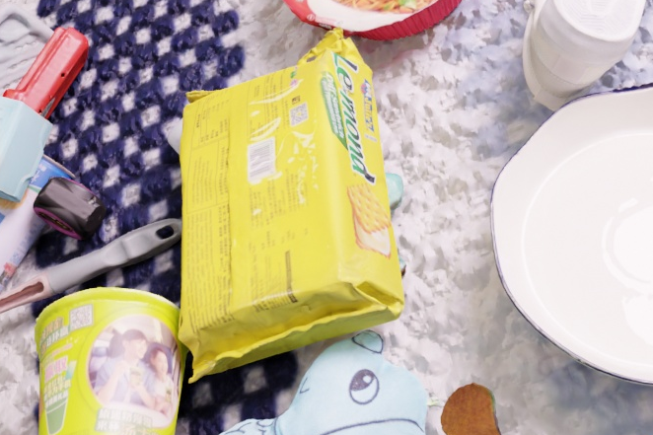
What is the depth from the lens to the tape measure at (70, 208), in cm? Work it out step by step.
Opposite edges: (42, 188), (100, 226)
Actual span across the view ≈ 5.9 cm
Span in the image = √((100 - 42)² + (226 - 188)²) = 69 px
Focal length ≈ 910 px
Depth = focal length × actual span / span in the image = 910 × 5.9 / 69 = 77.8 cm
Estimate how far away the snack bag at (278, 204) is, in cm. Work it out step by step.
Opposite edges: (327, 31), (327, 339)
Actual span across the view ≈ 22.3 cm
Span in the image = 339 - 31 = 308 px
Depth = focal length × actual span / span in the image = 910 × 22.3 / 308 = 65.9 cm
